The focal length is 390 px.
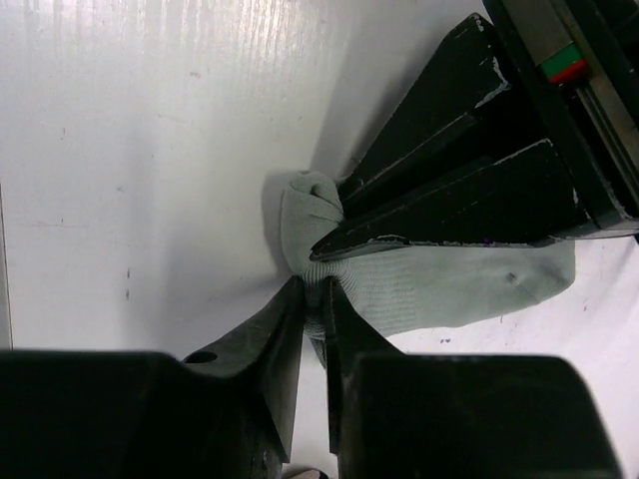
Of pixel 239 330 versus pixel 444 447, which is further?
pixel 239 330

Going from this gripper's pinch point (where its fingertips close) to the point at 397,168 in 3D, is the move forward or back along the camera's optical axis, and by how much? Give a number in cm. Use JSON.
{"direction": "back", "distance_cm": 3.2}

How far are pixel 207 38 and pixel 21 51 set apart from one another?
0.047 metres

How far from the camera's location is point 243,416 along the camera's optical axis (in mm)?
65

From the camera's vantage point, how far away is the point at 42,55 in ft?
0.338

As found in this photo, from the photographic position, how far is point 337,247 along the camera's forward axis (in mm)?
132

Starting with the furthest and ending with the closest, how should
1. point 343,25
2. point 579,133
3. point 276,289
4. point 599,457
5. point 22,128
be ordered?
point 276,289, point 343,25, point 22,128, point 579,133, point 599,457

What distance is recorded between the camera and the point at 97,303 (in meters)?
0.131

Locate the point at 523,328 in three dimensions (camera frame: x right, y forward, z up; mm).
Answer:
(111, 221, -52)

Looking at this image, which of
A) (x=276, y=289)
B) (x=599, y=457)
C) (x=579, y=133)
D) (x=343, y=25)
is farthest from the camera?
(x=276, y=289)

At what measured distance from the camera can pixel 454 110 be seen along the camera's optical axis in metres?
0.101

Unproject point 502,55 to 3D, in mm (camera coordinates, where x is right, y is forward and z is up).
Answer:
(43, 94, 44)

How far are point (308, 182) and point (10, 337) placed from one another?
109 mm

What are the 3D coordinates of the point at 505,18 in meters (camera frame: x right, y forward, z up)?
(0.041, 0.090, 0.051)

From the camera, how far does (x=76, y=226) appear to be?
120 millimetres

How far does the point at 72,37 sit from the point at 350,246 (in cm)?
9.8

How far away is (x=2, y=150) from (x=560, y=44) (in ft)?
0.466

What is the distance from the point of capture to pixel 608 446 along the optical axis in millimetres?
30

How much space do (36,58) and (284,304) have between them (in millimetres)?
94

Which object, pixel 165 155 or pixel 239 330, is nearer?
pixel 239 330

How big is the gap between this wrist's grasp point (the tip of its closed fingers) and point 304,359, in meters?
0.041

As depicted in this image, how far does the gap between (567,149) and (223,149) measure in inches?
3.82

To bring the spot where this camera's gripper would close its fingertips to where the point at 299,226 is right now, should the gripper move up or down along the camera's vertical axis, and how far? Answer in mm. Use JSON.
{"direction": "up", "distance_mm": 23}

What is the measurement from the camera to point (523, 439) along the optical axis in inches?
1.17

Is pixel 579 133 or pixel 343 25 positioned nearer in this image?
pixel 579 133

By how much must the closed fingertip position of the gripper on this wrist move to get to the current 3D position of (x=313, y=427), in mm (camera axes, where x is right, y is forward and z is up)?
(-2, 39, -73)

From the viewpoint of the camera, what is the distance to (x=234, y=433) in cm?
6.1
